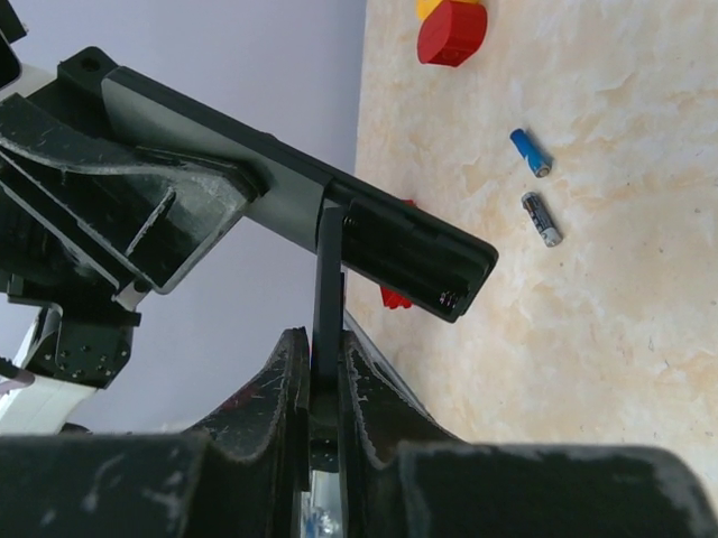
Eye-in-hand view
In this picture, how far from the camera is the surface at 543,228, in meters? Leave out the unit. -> 0.322
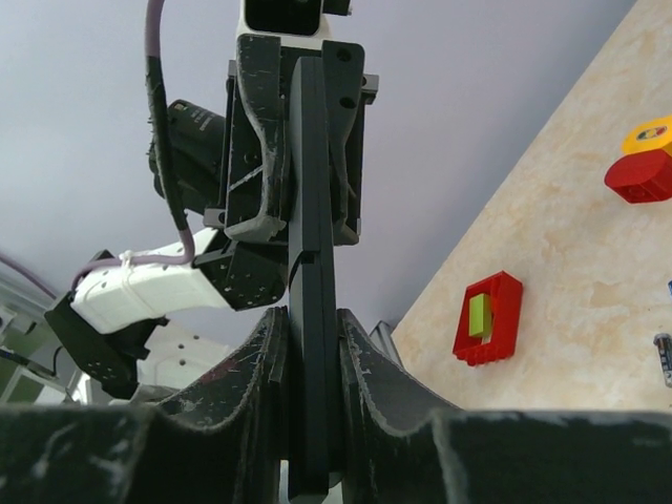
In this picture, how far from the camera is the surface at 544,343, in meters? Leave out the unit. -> 0.464
